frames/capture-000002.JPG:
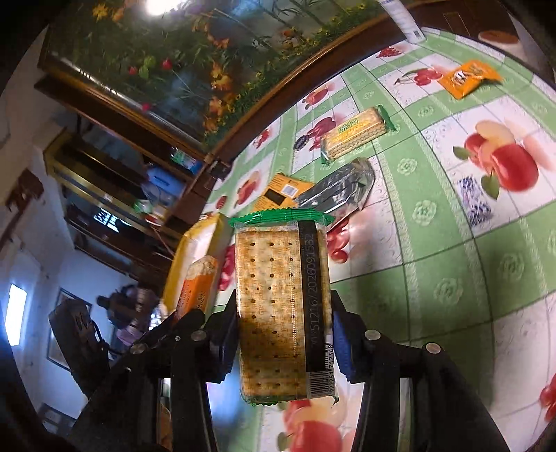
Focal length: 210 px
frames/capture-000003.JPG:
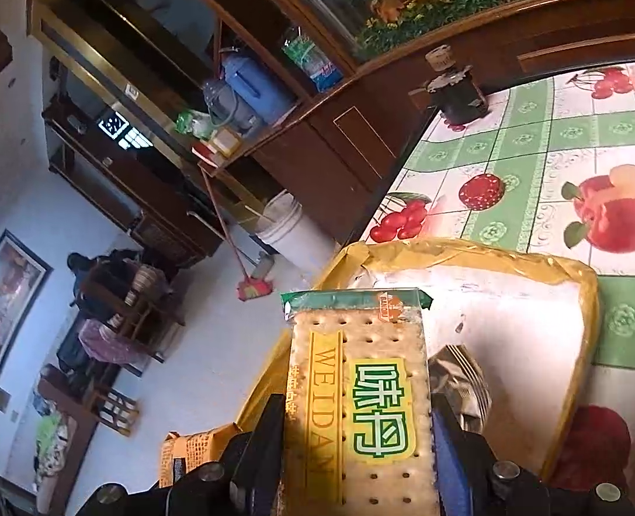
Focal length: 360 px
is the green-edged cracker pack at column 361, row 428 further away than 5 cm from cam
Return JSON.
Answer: {"result": true}
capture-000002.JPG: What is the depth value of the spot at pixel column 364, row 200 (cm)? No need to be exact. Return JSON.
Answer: {"result_cm": 19}
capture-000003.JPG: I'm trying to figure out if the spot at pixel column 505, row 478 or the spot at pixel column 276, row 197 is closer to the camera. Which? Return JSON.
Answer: {"result": "spot at pixel column 505, row 478"}
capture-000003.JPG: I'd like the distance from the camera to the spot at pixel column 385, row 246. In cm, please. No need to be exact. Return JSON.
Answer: {"result_cm": 25}
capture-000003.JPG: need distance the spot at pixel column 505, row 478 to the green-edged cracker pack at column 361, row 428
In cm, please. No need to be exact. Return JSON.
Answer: {"result_cm": 5}
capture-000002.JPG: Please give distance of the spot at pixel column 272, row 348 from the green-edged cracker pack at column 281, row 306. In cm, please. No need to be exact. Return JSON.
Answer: {"result_cm": 2}
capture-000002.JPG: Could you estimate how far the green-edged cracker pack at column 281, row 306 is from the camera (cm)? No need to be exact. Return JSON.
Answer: {"result_cm": 10}
